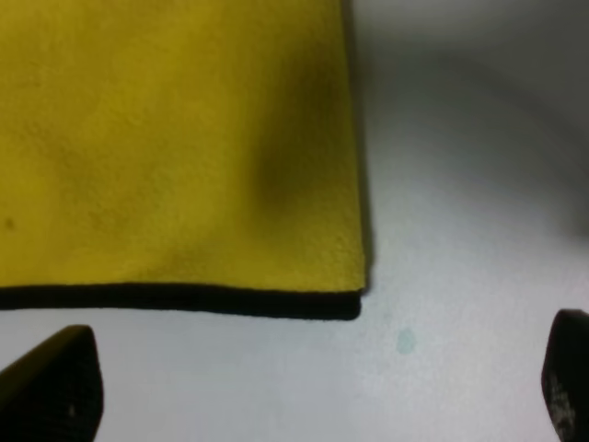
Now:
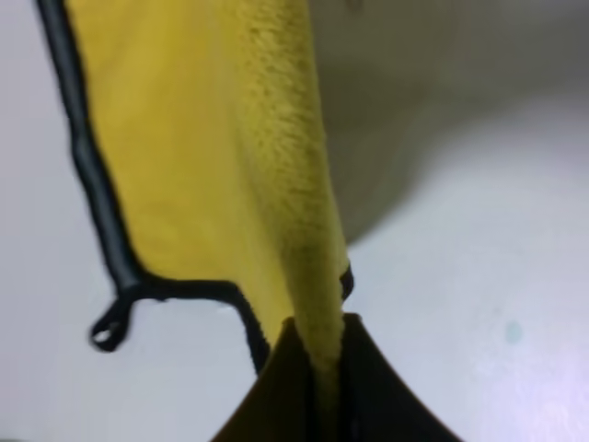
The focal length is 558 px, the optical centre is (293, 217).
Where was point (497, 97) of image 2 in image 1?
[382, 75]
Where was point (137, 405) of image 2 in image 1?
out of view
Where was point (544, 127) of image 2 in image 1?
[436, 115]
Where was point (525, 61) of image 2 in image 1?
[414, 31]
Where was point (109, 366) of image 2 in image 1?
out of view
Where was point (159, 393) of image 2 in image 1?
out of view
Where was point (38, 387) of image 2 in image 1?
out of view
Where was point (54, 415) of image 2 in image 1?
out of view
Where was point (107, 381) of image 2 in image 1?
out of view
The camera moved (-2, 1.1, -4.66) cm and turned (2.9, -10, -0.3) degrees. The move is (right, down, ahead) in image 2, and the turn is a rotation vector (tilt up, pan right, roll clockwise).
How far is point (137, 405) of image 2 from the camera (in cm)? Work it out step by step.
In image 1: out of view, so can't triangulate
Depth ≈ 35.5 cm
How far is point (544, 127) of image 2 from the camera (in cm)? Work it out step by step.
In image 1: (436, 115)
Lens distortion: small
Corrected for the turn = (436, 115) rotated by (-2.9, 10, 0.3) degrees = (545, 140)
Parallax in y = 140 - 127 = 13 px
Pixels from centre = 140 - 217 = -77 px
Depth = (focal length * move down - pixels from centre * move ahead) / parallax = (558 * 1.1 - (-77) * (-4.66)) / 13 = (613.8 - 358.82) / 13 = 254.98 / 13 = 19.6 cm
